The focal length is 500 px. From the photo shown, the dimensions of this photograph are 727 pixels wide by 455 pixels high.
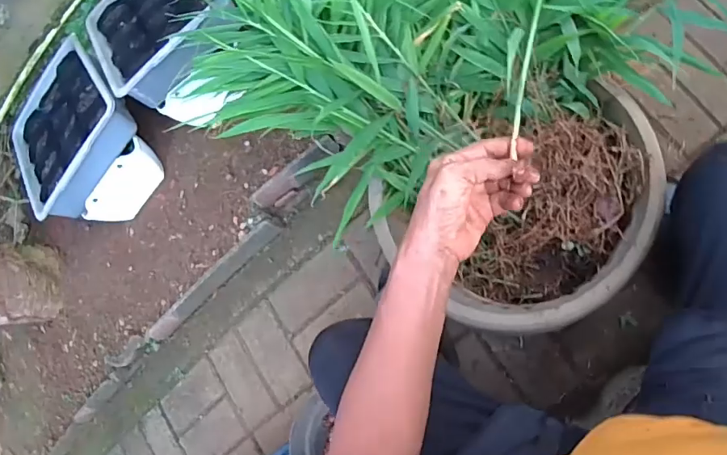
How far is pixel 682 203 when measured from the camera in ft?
1.466

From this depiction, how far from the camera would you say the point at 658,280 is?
30.51 inches

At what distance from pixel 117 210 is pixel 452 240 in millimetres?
972

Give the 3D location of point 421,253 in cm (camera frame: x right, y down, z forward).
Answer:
(4.9, 2.2, 41.5)

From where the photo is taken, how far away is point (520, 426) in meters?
0.459

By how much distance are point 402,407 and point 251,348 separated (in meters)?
0.744

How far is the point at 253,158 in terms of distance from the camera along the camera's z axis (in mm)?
1094

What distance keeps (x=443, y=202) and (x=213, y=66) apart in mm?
376

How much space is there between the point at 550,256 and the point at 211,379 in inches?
32.07

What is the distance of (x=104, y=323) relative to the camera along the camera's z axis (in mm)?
1194

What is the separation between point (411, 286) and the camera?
16.20 inches

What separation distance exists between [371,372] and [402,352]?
31 mm

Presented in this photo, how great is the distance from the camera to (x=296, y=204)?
3.555ft

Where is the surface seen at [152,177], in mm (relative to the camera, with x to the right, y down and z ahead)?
(-520, -125, 1128)

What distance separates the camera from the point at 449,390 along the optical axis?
479 millimetres

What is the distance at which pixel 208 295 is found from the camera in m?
1.128

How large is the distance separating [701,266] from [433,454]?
1.075ft

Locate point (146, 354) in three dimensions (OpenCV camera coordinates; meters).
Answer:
(-0.574, 0.302, 1.165)
